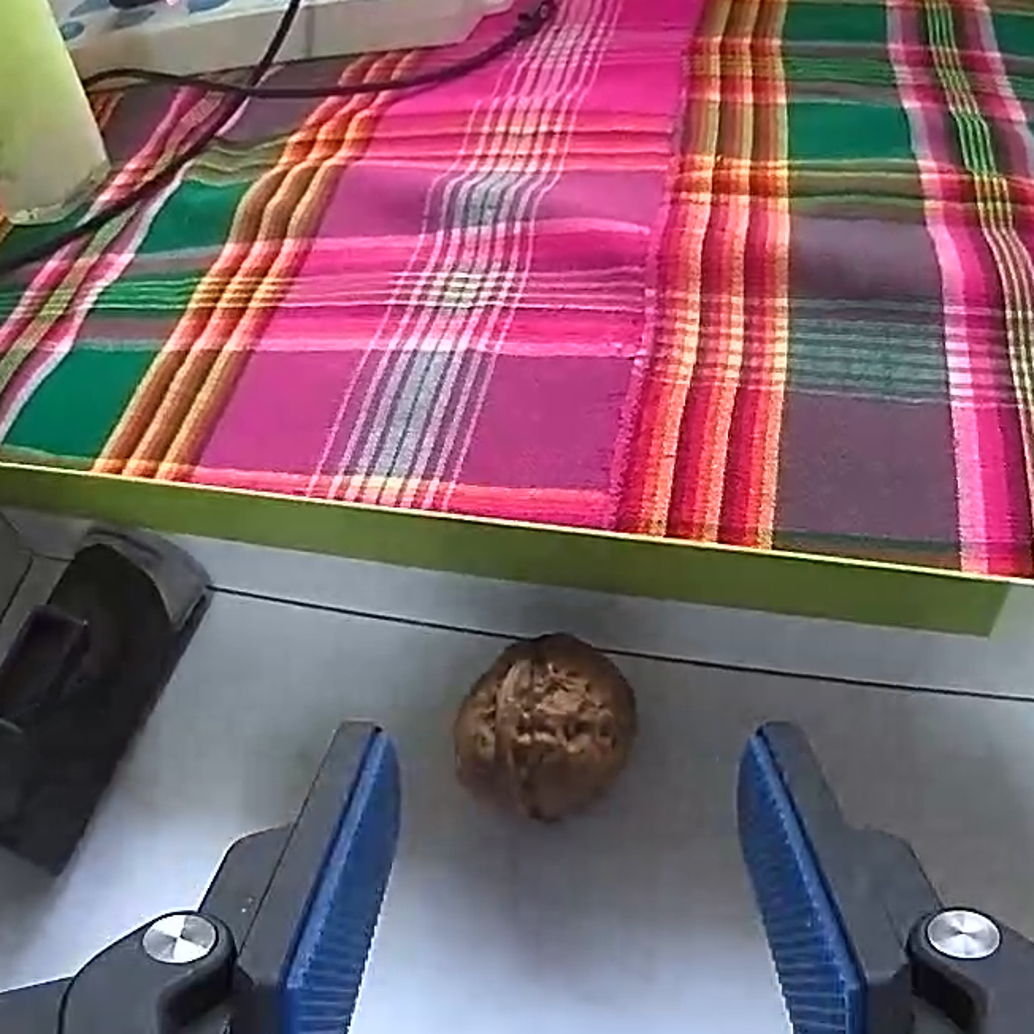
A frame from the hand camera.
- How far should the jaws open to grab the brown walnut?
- Just about 0.027 m.
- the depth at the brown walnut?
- Looks like 0.141 m.
